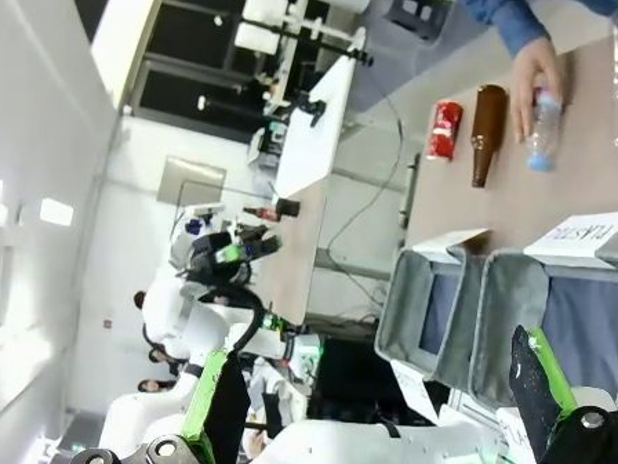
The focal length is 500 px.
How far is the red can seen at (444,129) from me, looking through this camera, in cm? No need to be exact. About 102 cm.
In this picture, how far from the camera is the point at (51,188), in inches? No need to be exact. About 145 in.
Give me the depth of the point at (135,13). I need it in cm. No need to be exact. About 489 cm.
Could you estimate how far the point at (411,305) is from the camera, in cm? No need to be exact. About 101 cm.
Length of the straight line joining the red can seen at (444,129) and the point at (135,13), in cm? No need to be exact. About 491 cm.
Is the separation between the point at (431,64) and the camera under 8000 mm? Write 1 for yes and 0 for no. 1
